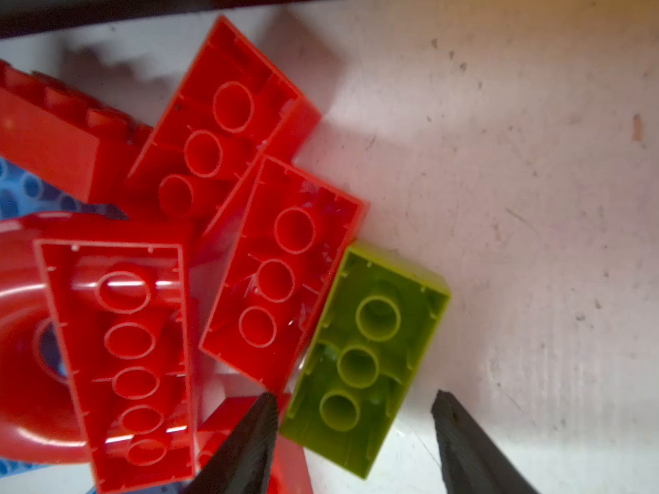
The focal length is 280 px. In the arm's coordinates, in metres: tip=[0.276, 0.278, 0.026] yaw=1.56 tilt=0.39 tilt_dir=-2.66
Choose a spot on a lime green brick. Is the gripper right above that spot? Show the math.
Lime green brick: pixel (367, 358)
Where the gripper would land: (359, 409)
Gap right in the image ~ 0.002 m
Gap up in the image ~ 0.016 m
Image right, in the arm's axes = (cos(yaw), sin(yaw)) = (cos(1.56), sin(1.56)) = (0.011, 1.000)
Image up, in the arm's axes = (-sin(yaw), cos(yaw)) = (-1.000, 0.011)
Move = gap right * image right + gap up * image up = 0.002 * (0.011, 1.000) + 0.016 * (-1.000, 0.011) = (-0.016, 0.002) m
New position = tip + move = (0.276, 0.278) + (-0.016, 0.002) = (0.260, 0.280) m
Distance to move = sqrt((-0.016)**2 + 0.002**2) = 0.016 m
Lined up (within 0.02 m)? 0.016 < 0.02, so yes
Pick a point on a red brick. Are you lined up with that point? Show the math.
Red brick: pixel (283, 266)
Where the gripper would land: (359, 409)
Gap right in the image ~ -0.026 m
Gap up in the image ~ 0.045 m
Image right, in the arm's axes = (cos(yaw), sin(yaw)) = (cos(1.56), sin(1.56)) = (0.011, 1.000)
Image up, in the arm's axes = (-sin(yaw), cos(yaw)) = (-1.000, 0.011)
Move = gap right * image right + gap up * image up = -0.026 * (0.011, 1.000) + 0.045 * (-1.000, 0.011) = (-0.045, -0.026) m
New position = tip + move = (0.276, 0.278) + (-0.045, -0.026) = (0.231, 0.252) m
Distance to move = sqrt((-0.045)**2 + (-0.026)**2) = 0.052 m
Lined up (within 0.02 m)? 0.052 >= 0.02, so no
